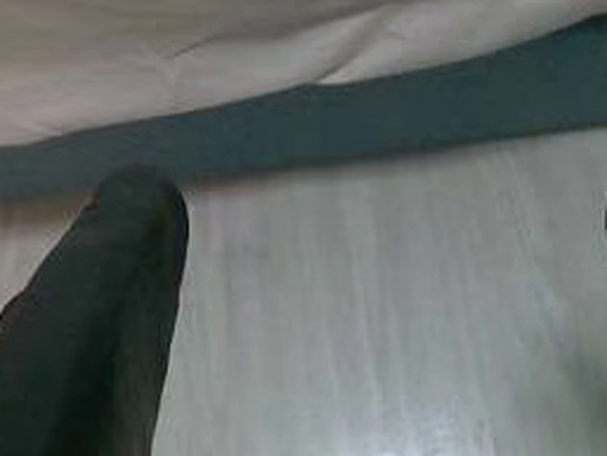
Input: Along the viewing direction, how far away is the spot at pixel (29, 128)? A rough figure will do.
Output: 63 cm from the camera.
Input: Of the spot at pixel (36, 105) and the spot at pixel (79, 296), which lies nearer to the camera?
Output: The spot at pixel (79, 296) is nearer the lens.
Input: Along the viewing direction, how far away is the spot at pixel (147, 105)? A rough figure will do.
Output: 61 cm.
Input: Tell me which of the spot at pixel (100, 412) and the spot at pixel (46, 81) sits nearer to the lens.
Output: The spot at pixel (100, 412) is in front.
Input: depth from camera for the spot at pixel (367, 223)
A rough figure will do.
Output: About 82 cm.
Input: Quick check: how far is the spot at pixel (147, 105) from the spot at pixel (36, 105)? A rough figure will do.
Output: About 7 cm apart.
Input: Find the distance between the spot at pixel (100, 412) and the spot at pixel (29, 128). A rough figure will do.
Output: I get 59 cm.
